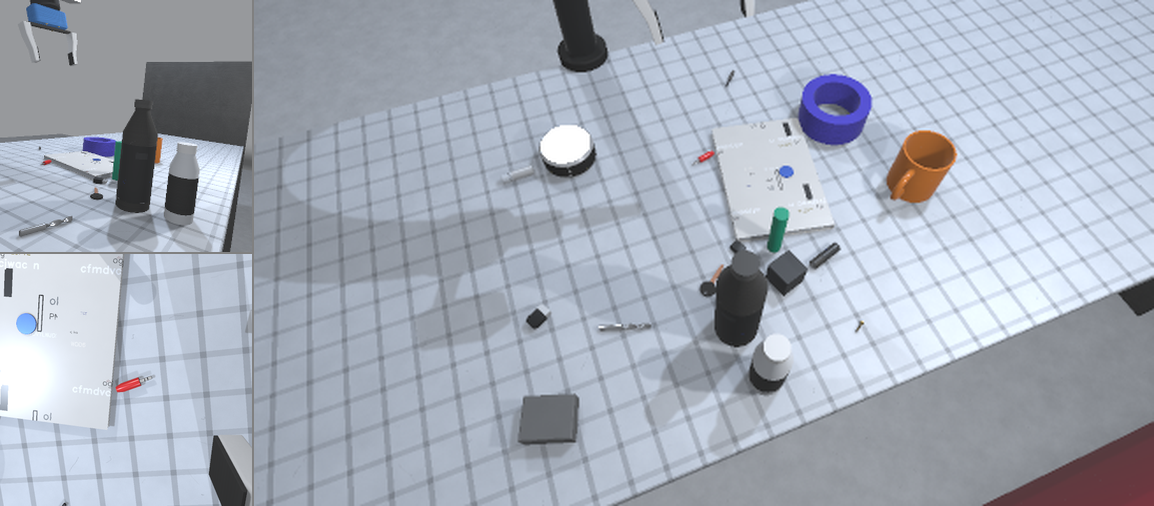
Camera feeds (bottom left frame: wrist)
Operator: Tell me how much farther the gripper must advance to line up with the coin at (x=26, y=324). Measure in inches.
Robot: 10.3 inches
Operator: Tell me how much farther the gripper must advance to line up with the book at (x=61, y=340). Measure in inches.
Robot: 10.0 inches
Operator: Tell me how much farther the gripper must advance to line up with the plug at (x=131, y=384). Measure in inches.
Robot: 9.2 inches
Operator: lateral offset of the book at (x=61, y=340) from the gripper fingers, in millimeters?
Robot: Left: 45 millimeters
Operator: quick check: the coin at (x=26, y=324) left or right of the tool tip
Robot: Left
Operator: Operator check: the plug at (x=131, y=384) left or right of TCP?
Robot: Right
